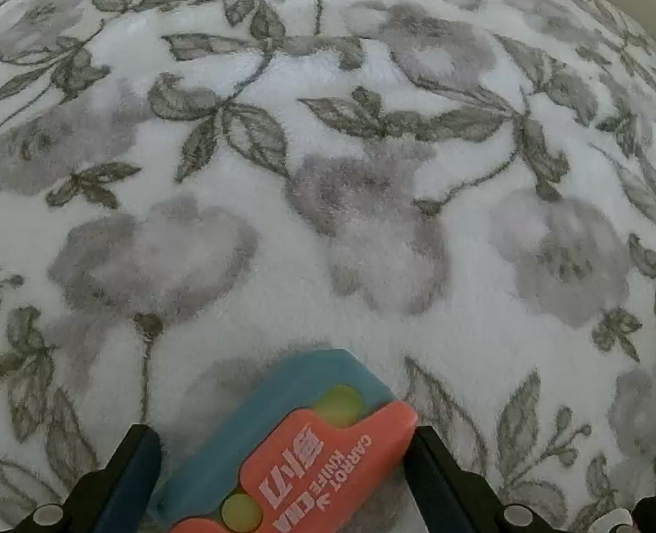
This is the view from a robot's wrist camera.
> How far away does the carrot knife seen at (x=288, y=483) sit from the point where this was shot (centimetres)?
~9.0 centimetres.
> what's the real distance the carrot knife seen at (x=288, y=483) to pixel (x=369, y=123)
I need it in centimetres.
~12.7 centimetres.
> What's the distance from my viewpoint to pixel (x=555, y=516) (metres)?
~0.114 metres.
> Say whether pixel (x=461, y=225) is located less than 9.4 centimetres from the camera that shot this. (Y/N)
N.
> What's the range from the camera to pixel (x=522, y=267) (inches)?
~5.6 inches.
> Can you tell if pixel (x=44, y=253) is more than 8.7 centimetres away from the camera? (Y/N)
Y.
